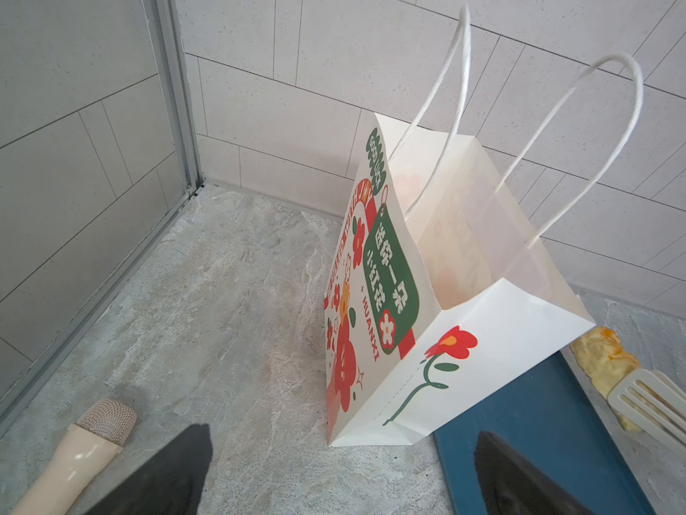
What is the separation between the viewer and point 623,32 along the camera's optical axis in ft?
1.346

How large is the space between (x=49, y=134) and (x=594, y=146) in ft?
2.538

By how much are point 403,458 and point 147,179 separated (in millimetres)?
562

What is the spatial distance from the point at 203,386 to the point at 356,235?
258 mm

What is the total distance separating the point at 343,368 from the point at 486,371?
147 millimetres

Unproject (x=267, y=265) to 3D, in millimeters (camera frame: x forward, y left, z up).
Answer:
(503, 132, -15)

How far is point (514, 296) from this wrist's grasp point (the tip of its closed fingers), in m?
0.113

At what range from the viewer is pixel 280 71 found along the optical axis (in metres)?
0.481

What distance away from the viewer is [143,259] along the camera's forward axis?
1.525 feet

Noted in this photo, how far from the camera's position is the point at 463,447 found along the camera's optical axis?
1.226 feet

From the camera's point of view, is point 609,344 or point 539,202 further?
point 539,202

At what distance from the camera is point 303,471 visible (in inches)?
12.34

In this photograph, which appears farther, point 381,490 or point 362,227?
point 381,490

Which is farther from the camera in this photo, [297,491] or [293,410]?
[293,410]

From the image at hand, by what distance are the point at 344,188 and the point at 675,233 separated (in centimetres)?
66.1

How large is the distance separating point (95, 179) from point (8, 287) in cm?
15.8

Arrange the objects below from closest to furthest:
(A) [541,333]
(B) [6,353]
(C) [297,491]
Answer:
(A) [541,333] < (C) [297,491] < (B) [6,353]

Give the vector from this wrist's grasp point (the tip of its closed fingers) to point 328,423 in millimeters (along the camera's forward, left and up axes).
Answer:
(253, 17, -135)

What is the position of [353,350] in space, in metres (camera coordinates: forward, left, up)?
(0.271, -0.010, -0.084)

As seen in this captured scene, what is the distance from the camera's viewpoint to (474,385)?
22.1 cm

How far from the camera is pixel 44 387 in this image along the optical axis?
323 millimetres

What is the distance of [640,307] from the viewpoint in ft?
2.215

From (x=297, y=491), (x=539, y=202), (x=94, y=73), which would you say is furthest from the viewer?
(x=539, y=202)

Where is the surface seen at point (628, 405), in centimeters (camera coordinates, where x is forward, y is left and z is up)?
(32.1, -32.8, -15.8)

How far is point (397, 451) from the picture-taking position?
0.347 meters

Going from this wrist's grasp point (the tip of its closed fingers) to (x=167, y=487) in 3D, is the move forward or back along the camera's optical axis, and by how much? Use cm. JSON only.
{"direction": "back", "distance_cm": 2.7}

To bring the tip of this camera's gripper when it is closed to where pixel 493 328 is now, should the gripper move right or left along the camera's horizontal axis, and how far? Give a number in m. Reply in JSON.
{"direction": "right", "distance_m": 0.090}
